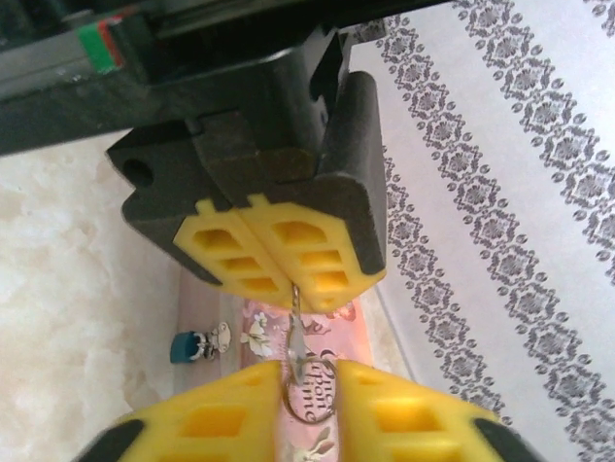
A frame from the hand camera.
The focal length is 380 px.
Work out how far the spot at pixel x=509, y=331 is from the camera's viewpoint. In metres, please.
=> 0.567 m.
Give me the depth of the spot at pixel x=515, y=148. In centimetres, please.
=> 56.7 cm.
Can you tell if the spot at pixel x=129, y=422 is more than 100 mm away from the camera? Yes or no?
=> No.
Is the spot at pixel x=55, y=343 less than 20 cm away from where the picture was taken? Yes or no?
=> No.
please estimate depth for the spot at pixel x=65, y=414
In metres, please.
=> 0.252 m.
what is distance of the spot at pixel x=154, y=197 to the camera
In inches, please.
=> 3.0 in.
